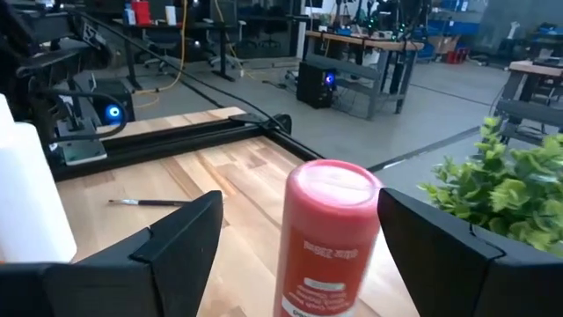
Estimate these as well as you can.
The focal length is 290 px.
> Give me the depth of point column 313, row 18.
3.6 m, roughly.
> Estimate, in the real 3D scene, the distance from point column 224, row 33 to the bottle at column 327, row 238.
Just about 4.6 m.
> How far away does point column 309, row 17 sit from the point where this was shot?
Close to 3.7 m.
